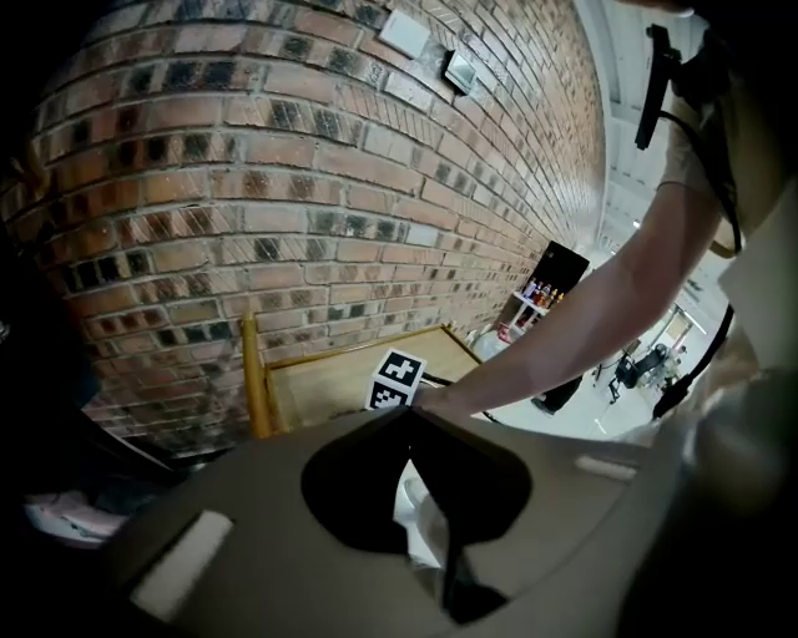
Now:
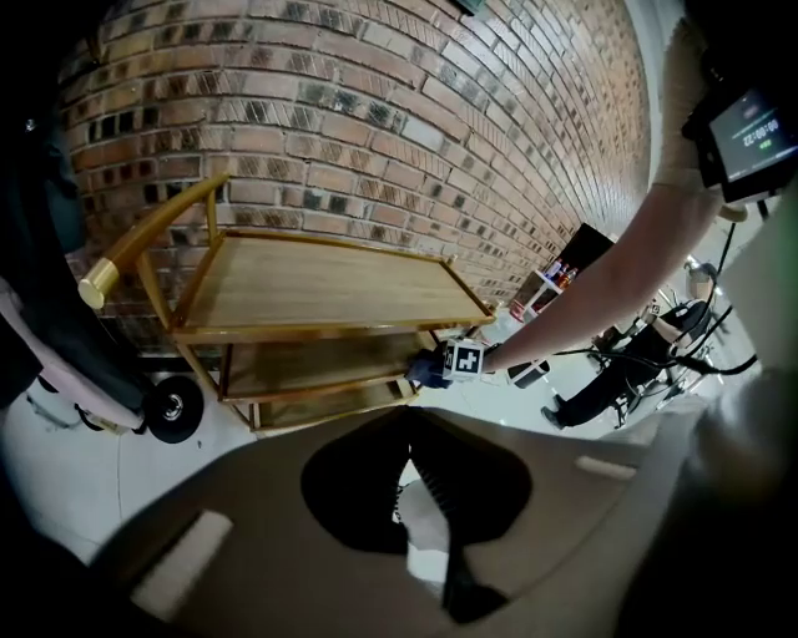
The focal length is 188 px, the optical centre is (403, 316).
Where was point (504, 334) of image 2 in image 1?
[493, 354]
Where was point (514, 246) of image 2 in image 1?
[495, 284]
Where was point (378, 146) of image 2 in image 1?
[387, 257]
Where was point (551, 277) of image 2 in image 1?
[529, 296]
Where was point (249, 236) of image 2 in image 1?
[293, 364]
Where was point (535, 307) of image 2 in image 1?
[518, 324]
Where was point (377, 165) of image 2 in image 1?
[387, 272]
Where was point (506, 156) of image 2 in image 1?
[488, 225]
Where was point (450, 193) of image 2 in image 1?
[444, 271]
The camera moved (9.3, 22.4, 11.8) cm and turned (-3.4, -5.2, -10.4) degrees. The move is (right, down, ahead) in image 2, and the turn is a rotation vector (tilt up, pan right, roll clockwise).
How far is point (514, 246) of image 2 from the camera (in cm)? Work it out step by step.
Same point in image 1: (495, 284)
Lens distortion: too large to triangulate
Depth ~ 85.2 cm
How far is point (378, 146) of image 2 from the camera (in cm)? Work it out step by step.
Same point in image 1: (387, 257)
Lens distortion: too large to triangulate
Depth ~ 36.2 cm
